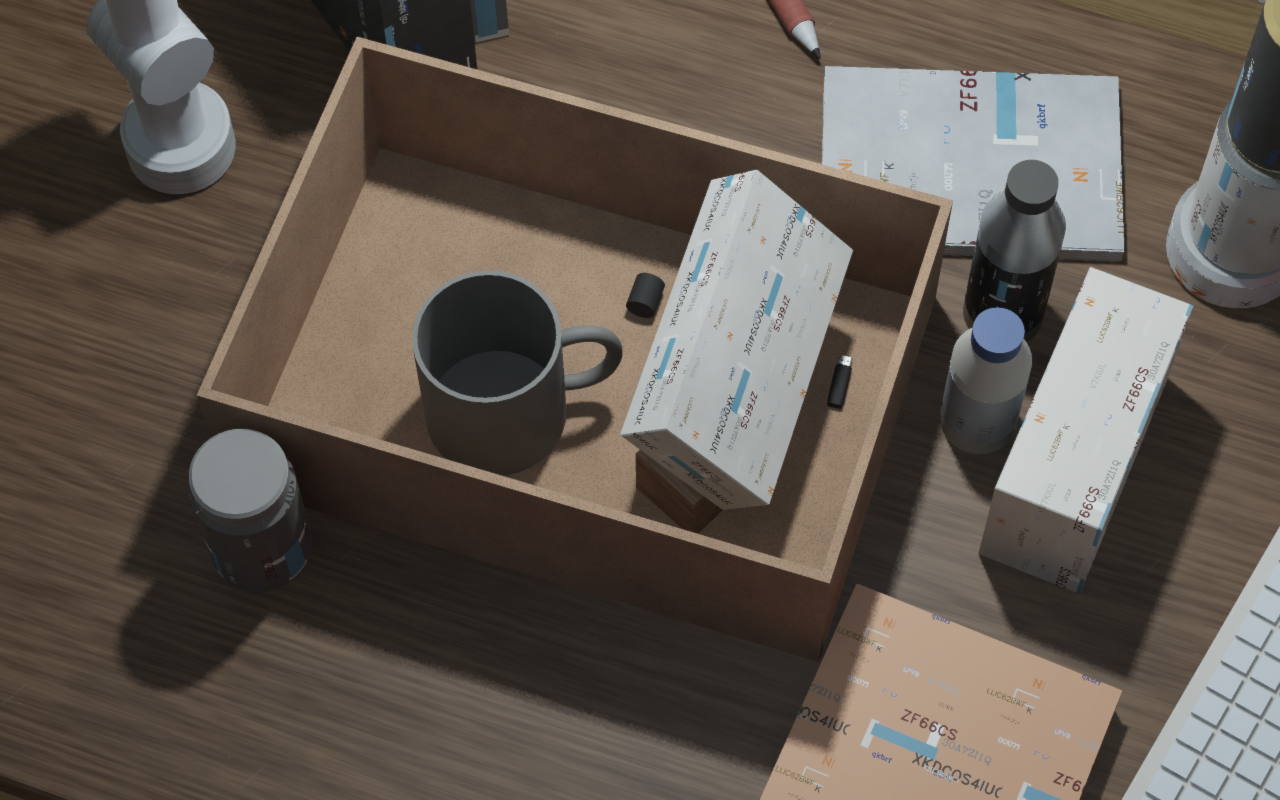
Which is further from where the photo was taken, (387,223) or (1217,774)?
(387,223)

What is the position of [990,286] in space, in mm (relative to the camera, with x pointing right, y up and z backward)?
(213, 69, -1696)

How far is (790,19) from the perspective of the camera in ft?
6.062

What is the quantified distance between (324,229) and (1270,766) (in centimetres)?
66.0

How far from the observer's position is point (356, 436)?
159.7cm

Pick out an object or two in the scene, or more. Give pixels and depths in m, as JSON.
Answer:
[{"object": "bottle", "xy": [1017, 247], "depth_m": 1.650}, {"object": "plug", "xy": [840, 382], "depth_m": 1.735}]

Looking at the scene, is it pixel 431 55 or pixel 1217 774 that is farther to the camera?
pixel 431 55

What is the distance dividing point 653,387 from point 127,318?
372 millimetres

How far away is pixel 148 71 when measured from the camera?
5.512 ft

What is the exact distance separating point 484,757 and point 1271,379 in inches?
21.44

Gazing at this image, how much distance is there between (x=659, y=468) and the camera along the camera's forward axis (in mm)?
1662

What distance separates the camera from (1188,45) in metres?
1.856

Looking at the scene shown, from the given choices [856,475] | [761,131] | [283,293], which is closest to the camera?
[856,475]

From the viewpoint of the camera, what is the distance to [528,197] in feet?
5.917

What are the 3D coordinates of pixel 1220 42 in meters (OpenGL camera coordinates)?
(0.597, 0.368, -2.875)

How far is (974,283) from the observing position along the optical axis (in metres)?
1.715

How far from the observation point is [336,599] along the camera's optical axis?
1.682 metres

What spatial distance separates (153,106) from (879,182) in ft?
1.492
